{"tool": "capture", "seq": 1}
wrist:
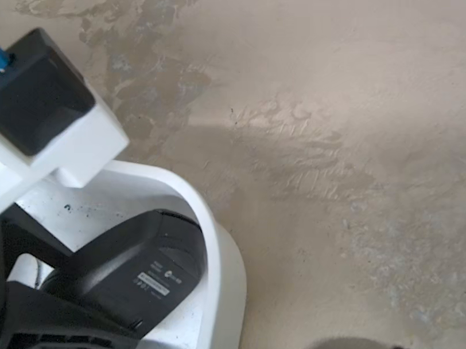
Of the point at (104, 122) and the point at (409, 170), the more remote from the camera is the point at (409, 170).
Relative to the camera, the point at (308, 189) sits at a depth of 22.4 centimetres.
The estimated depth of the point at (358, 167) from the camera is 21.7 centimetres.
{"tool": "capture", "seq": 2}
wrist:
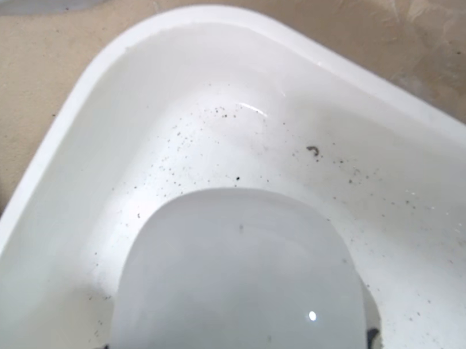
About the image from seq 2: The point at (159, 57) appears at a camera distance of 14.1 centimetres.
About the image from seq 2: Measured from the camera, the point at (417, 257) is 18.1 centimetres away.
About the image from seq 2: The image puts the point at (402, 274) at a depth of 18.2 centimetres.
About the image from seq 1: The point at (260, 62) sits 26.4 centimetres from the camera.
